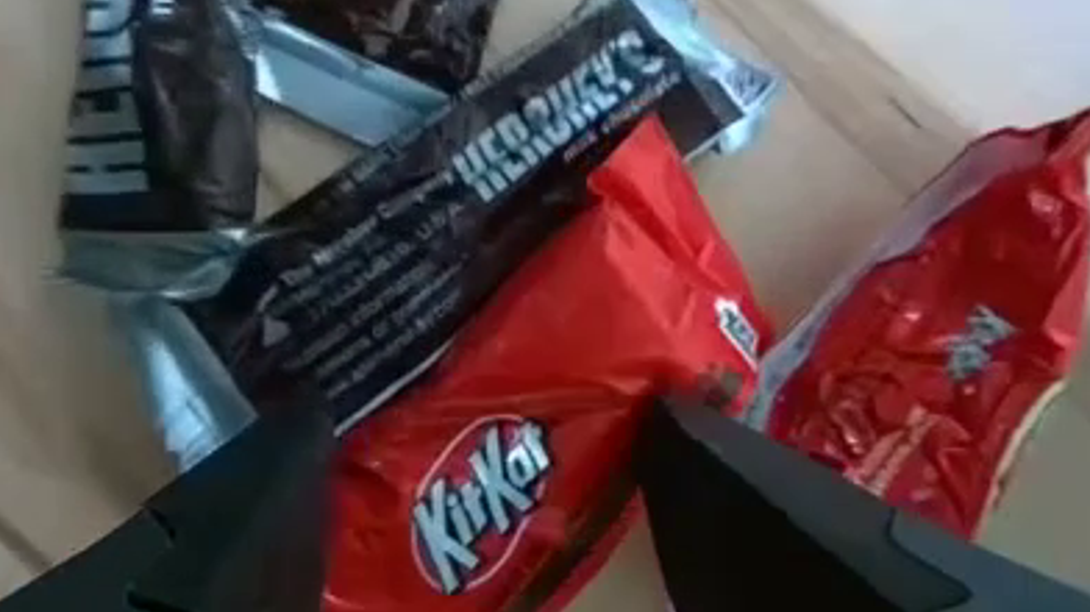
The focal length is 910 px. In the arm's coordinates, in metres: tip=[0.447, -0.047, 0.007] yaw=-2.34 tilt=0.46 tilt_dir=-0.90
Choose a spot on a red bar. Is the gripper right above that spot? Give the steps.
Red bar: at (499, 499)
Going straight down, the gripper lands at: (517, 443)
Error right in the picture ≈ -0.003 m
Error up in the picture ≈ -0.006 m
Picture right, in the arm's axes = (cos(yaw), sin(yaw)) = (cos(-2.34), sin(-2.34)) = (-0.696, -0.718)
Picture up, in the arm's axes = (-sin(yaw), cos(yaw)) = (0.718, -0.696)
Move = error right × picture right + error up × picture up = -0.003 × (-0.696, -0.718) + (-0.006) × (0.718, -0.696) = (-0.002, 0.006) m
New position = tip + move = (0.447, -0.047) + (-0.002, 0.006) = (0.445, -0.041) m
Distance to move = √((-0.002)² + 0.006²) = 0.006 m
Lined up (within 0.02 m)? 0.006 < 0.02, so yes
